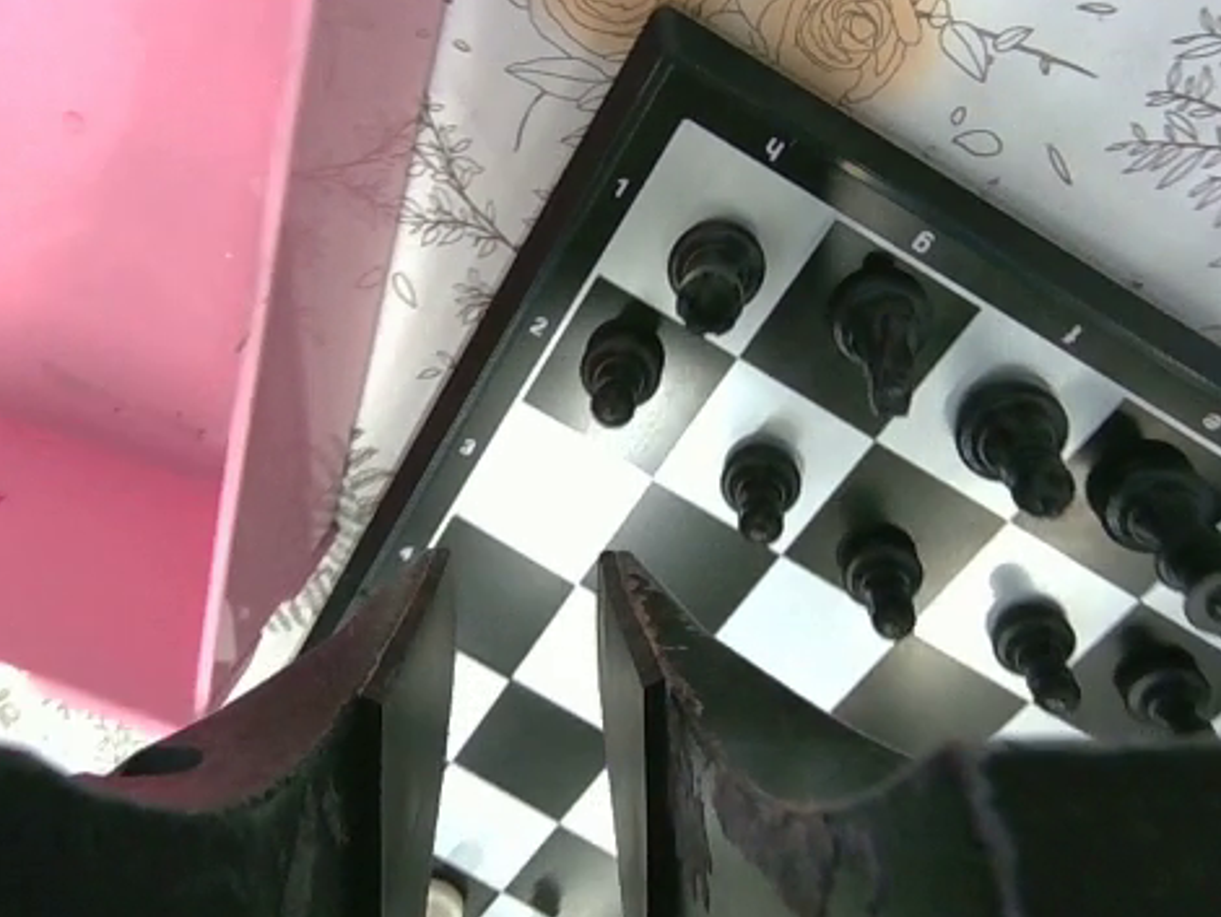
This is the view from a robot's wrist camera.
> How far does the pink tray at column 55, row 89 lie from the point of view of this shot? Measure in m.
0.214 metres
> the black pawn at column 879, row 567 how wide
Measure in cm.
1.5 centimetres
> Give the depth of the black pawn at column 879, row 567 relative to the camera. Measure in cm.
20.2 centimetres
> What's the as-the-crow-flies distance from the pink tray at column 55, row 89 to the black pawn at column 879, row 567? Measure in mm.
197 millimetres
